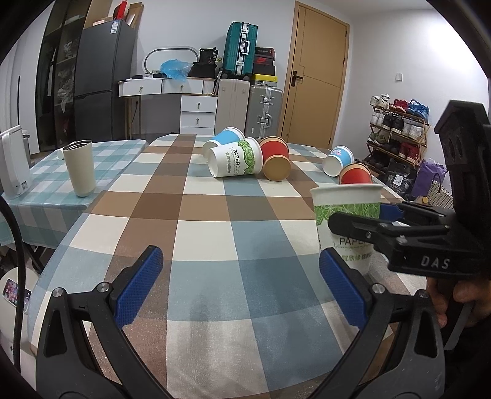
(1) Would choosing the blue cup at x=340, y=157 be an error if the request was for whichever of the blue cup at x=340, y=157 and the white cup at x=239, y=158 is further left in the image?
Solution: yes
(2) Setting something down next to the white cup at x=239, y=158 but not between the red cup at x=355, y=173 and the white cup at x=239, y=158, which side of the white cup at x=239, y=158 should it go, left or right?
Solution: left
